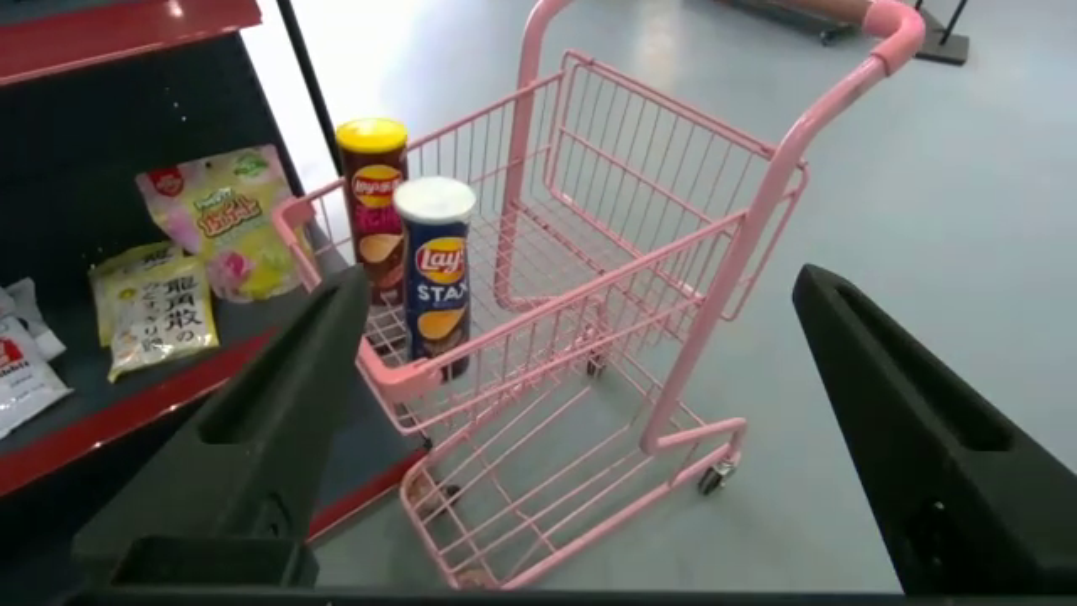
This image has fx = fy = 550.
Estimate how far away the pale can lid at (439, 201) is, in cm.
43.7
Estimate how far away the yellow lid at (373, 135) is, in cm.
51.9
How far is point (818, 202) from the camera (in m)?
1.798
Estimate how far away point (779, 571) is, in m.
1.023
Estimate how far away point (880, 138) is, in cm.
207.7
